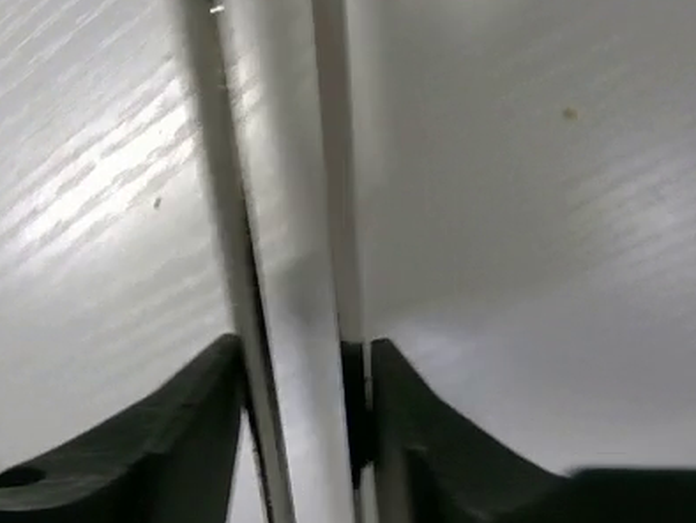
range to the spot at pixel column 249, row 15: 0.139m.
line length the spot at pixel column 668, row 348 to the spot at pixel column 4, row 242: 0.156m.
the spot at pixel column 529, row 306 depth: 0.157m.
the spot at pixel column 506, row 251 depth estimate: 0.153m.
